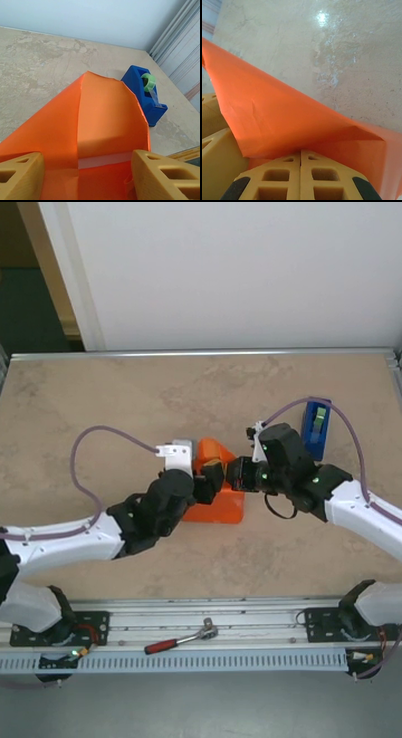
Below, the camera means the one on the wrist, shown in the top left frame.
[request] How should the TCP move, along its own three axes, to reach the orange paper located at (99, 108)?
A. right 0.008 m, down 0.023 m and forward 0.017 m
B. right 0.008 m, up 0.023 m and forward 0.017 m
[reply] B
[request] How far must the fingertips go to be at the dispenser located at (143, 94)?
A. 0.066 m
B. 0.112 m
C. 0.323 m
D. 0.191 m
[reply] C
